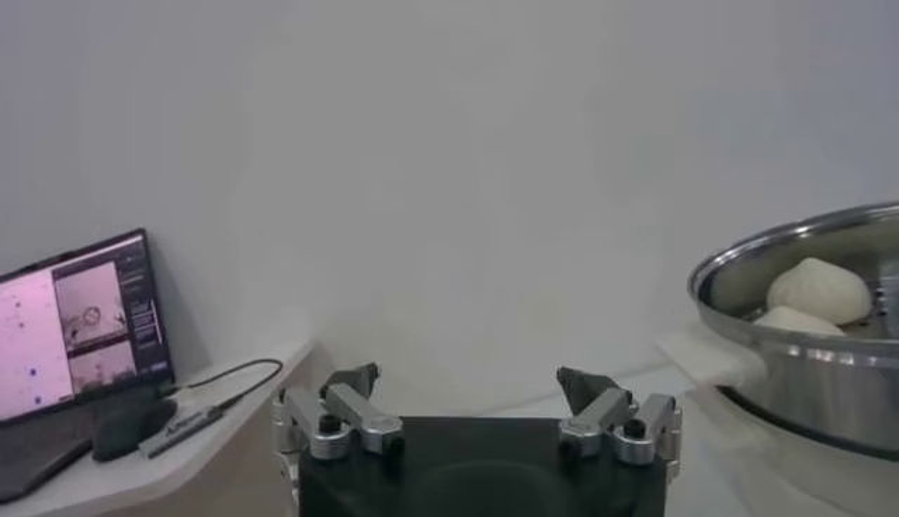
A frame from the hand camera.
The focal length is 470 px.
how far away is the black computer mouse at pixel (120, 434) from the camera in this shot 50.1 centimetres
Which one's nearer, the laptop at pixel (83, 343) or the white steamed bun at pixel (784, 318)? the white steamed bun
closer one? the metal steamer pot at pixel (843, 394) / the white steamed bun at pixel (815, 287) the metal steamer pot
